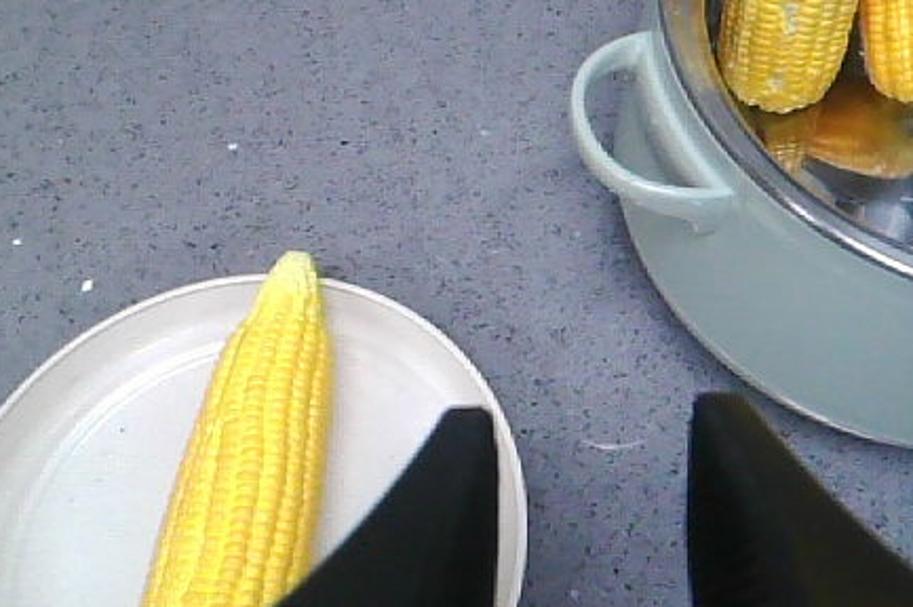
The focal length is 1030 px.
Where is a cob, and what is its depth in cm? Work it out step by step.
Location: (237, 538)
Opposite edges: (180, 471), (318, 510)
Span in pixels = √((318 - 180)² + (510 - 471)²) = 143 px
Real span ≈ 4.5 cm
Depth = focal length · real span / span in pixels = 1030 · 4.5 / 143 = 32.4 cm
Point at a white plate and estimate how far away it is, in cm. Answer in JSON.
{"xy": [57, 496], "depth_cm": 37.1}
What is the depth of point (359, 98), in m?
0.484
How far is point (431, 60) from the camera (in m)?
0.500
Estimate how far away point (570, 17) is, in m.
0.521
